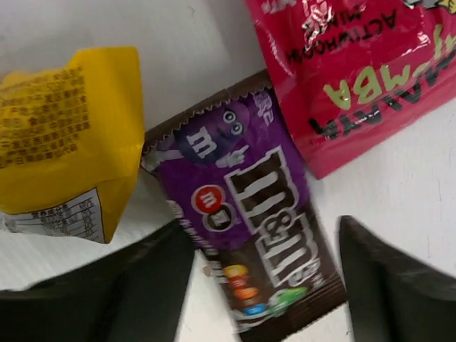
The yellow packet at (x=61, y=145) is on the left or the right of the end effector?
(a) left
(b) right
Answer:
(a) left
How far do I need to slide sideways to line up with the red packet at (x=373, y=54)?
(a) right: 1.3 inches
(b) left: 1.3 inches
Answer:
(a) right: 1.3 inches
